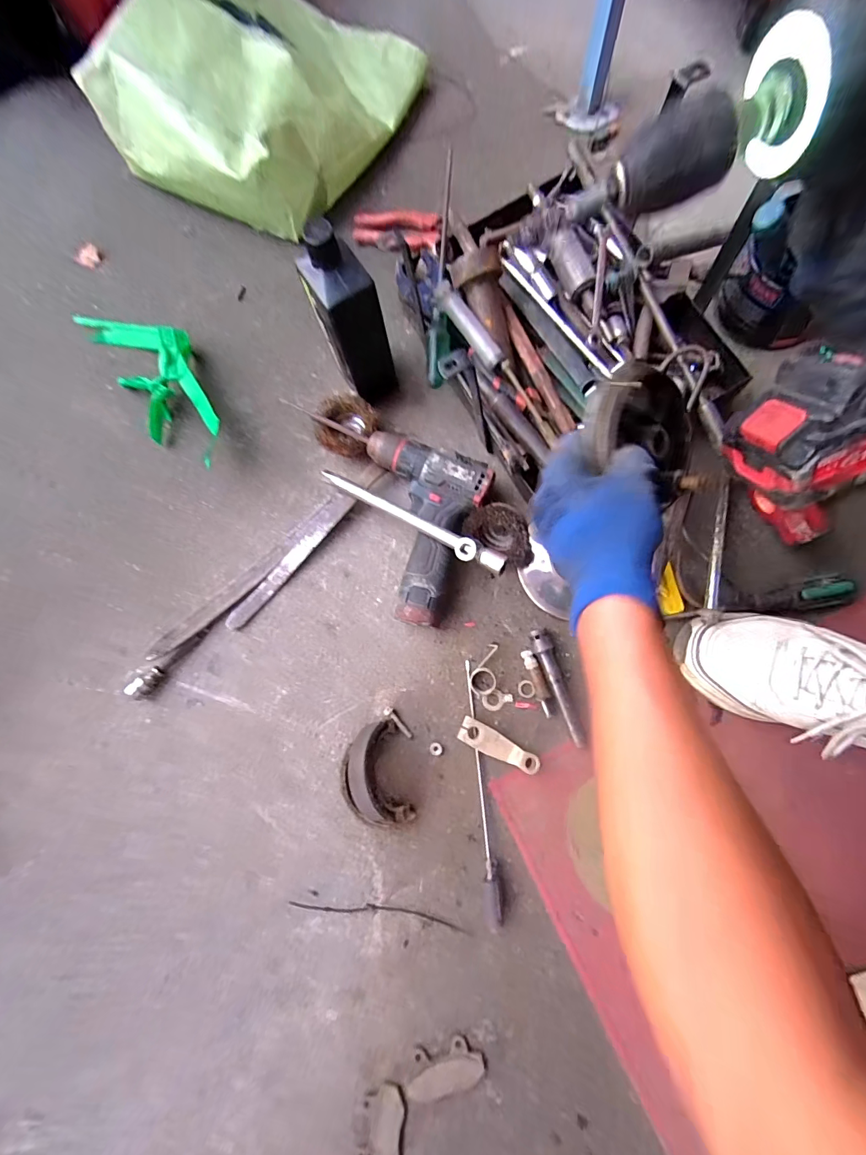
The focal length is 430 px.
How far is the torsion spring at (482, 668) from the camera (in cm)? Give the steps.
Opposite edges: (491, 643), (488, 694)
True size across the view: about 5.6 cm
Apparent size = sqrt((491 - 488)^2 + (694 - 643)^2) = 51 px
Distance from the camera = focal length * true size / apparent size = 430 * 5.6 / 51 = 47.2 cm
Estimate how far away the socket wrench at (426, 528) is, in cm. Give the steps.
Opposite edges: (323, 478), (504, 568)
True size across the view: about 22.3 cm
Apparent size = sqrt((504 - 323)^2 + (568 - 478)^2) = 202 px
Distance from the camera = focal length * true size / apparent size = 430 * 22.3 / 202 = 47.5 cm
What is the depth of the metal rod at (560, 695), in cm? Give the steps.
Opposite edges: (537, 629), (577, 747)
True size across the view: about 13.3 cm
Apparent size = sqrt((577 - 537)^2 + (747 - 629)^2) = 125 px
Distance from the camera = focal length * true size / apparent size = 430 * 13.3 / 125 = 45.8 cm
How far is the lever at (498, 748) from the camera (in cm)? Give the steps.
Opposite edges: (460, 725), (539, 770)
True size across the view: about 9.5 cm
Apparent size = sqrt((539 - 460)^2 + (770 - 725)^2) = 91 px
Distance from the camera = focal length * true size / apparent size = 430 * 9.5 / 91 = 44.9 cm
